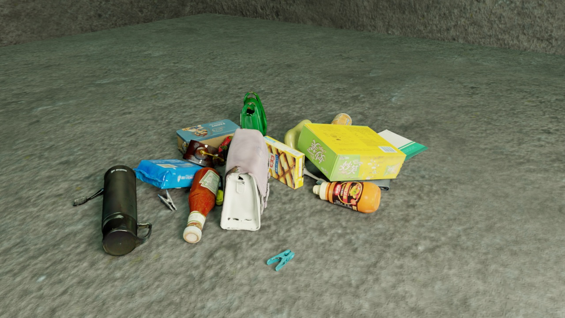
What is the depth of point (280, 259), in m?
0.729
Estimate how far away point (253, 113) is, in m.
1.183
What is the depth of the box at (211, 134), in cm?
114.5
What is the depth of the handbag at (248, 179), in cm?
86.8
